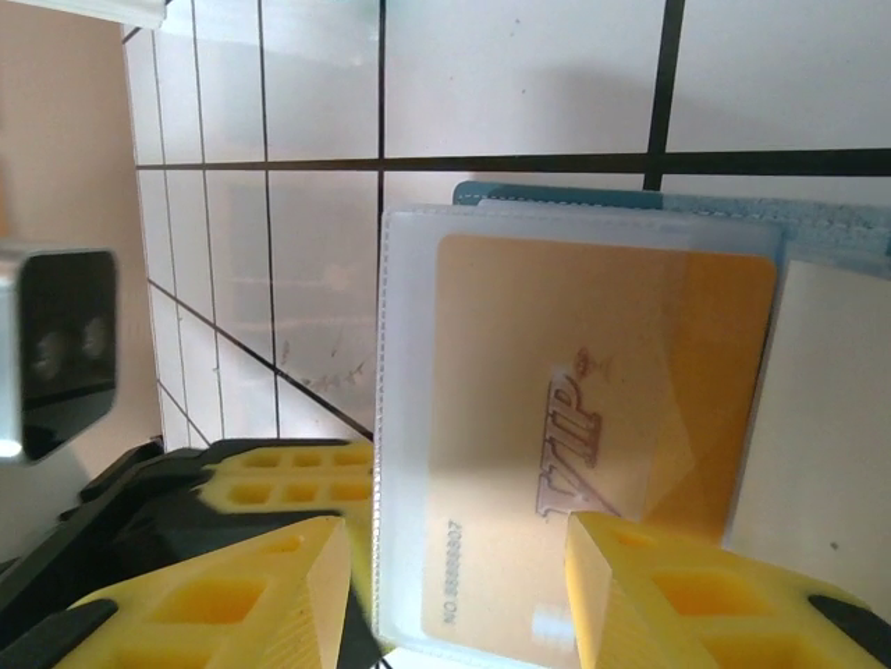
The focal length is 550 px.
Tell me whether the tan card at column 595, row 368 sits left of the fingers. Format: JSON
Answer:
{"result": false}
